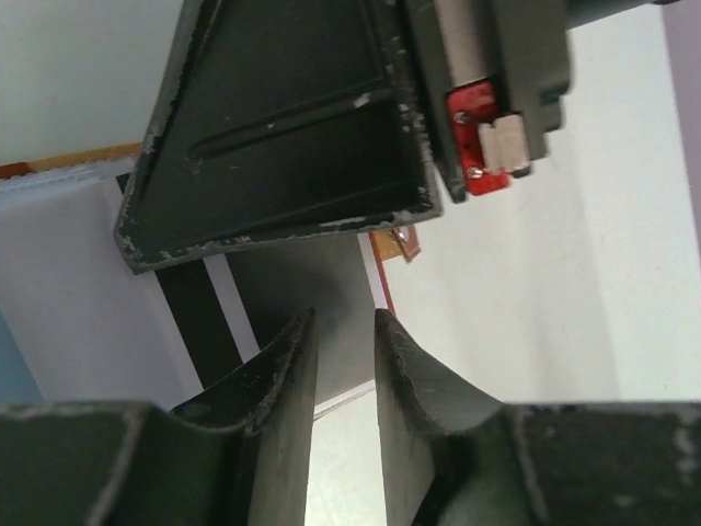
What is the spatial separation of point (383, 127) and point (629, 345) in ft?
1.00

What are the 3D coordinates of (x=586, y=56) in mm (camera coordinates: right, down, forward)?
(152, -133, 301)

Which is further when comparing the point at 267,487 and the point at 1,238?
the point at 1,238

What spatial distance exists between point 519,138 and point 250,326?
9.6 cm

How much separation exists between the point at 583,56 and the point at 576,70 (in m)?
0.01

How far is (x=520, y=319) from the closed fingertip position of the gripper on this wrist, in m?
0.13

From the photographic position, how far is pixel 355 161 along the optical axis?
0.09m

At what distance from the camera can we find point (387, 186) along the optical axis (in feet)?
0.30

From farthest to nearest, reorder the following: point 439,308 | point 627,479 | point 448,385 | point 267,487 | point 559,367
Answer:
point 559,367, point 439,308, point 448,385, point 267,487, point 627,479

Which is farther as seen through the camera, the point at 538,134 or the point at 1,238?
the point at 1,238

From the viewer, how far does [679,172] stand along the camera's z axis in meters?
0.39

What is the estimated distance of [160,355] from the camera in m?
0.13

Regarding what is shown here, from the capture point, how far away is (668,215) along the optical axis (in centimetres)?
36.7

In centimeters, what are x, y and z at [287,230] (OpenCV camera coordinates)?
(-1.4, -0.7, 10.2)

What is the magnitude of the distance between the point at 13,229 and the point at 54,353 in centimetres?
3.2

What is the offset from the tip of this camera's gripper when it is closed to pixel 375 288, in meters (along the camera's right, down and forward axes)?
(0.011, -0.009, 0.018)

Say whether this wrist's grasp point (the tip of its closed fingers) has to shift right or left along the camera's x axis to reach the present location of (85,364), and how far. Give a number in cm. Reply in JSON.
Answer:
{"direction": "left", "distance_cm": 6.6}

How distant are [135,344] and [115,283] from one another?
0.02 meters

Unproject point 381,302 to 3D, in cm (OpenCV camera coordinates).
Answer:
(1.1, 1.4, 17.0)

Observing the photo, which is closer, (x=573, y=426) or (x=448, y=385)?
(x=573, y=426)

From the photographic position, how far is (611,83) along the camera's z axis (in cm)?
32.1

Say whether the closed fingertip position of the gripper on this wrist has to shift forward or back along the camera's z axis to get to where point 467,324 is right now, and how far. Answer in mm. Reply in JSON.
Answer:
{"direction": "forward", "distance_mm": 72}

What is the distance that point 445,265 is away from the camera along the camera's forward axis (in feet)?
0.70

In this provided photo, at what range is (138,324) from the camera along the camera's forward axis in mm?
127

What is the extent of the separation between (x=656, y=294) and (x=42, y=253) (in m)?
0.38

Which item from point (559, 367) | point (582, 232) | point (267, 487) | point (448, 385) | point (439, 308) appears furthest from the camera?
point (582, 232)

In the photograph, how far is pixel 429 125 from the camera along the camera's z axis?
0.09m
